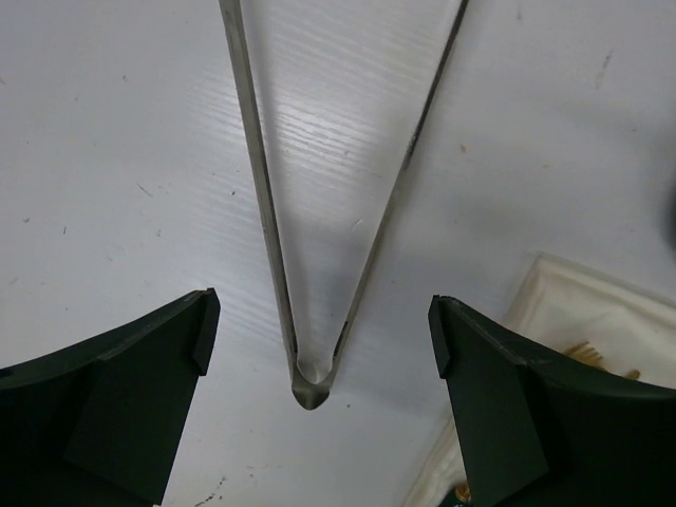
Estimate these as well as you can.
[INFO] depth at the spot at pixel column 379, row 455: 24 cm
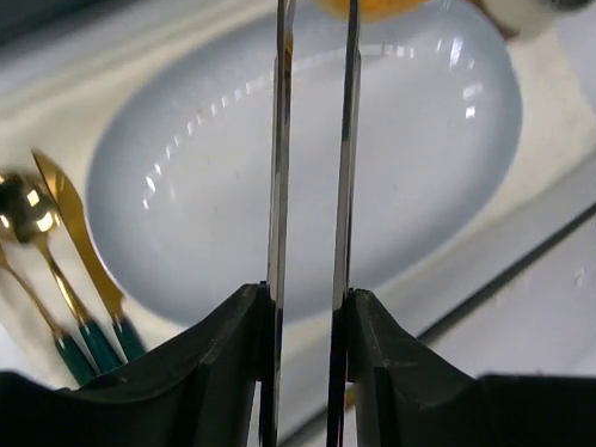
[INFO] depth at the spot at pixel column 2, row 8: 29 cm
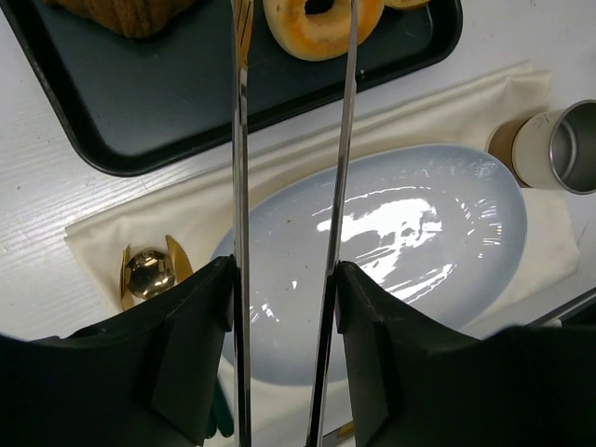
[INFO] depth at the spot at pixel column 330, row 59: 32 cm
